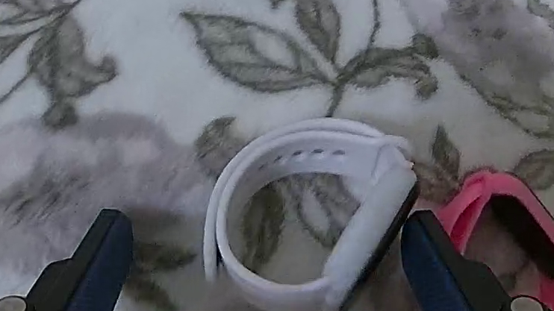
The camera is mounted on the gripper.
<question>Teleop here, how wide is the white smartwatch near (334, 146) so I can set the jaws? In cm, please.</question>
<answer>4.8 centimetres</answer>
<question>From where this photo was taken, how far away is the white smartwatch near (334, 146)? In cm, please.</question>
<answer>13.6 centimetres</answer>
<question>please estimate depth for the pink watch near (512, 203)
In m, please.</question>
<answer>0.135 metres</answer>
